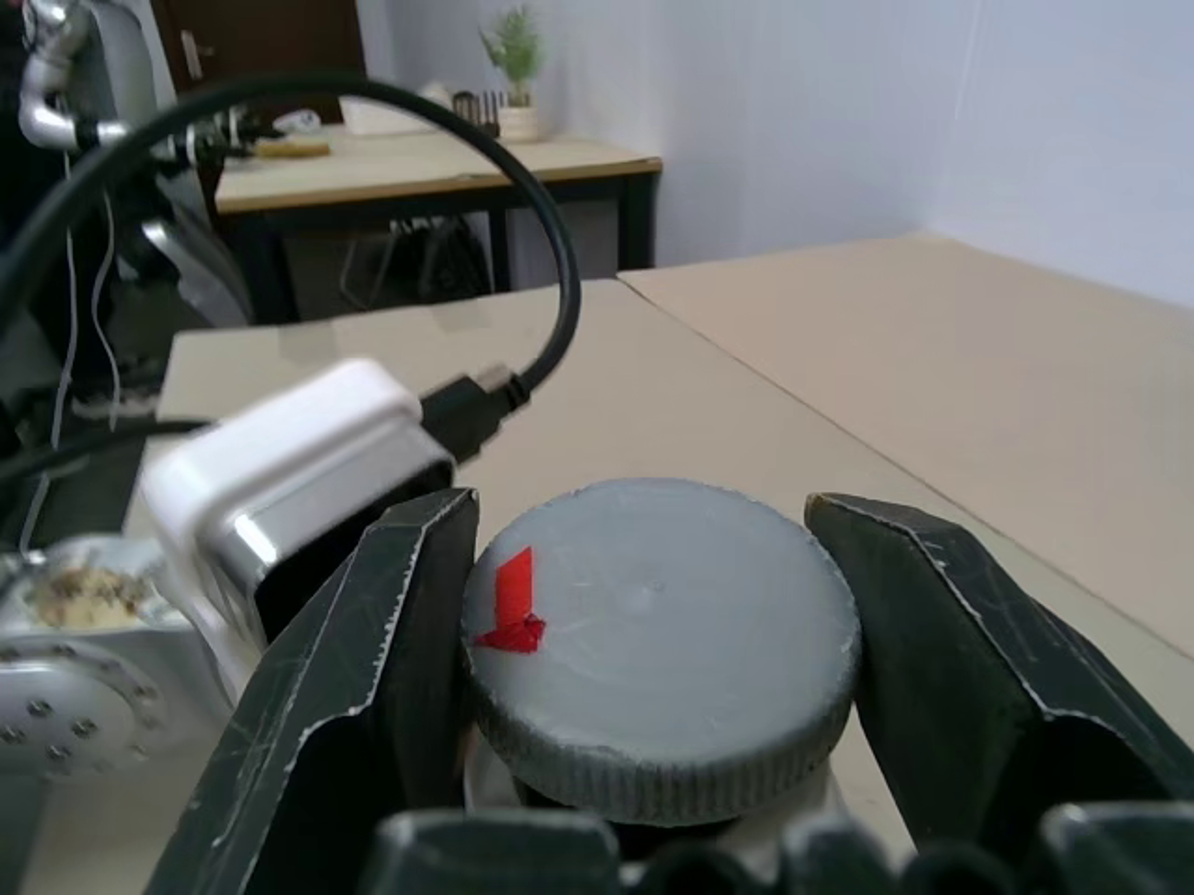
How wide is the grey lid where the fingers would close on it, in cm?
roughly 4.3 cm
